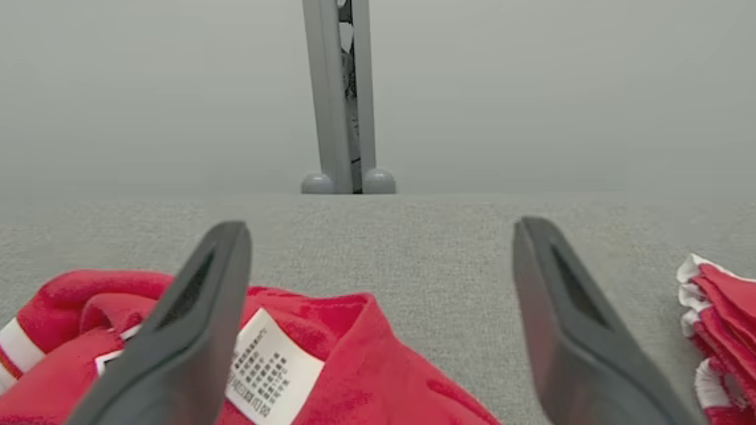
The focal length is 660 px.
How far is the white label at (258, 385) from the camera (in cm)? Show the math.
Actual span ≈ 2.4 cm
Opposite edges: (239, 408), (295, 344)
Apparent span = √((295 - 239)² + (408 - 344)²) = 85 px
Depth = focal length · actual span / apparent span = 660 · 2.4 / 85 = 18.6 cm
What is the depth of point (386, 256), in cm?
39.1
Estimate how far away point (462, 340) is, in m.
0.318
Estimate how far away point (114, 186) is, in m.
0.801
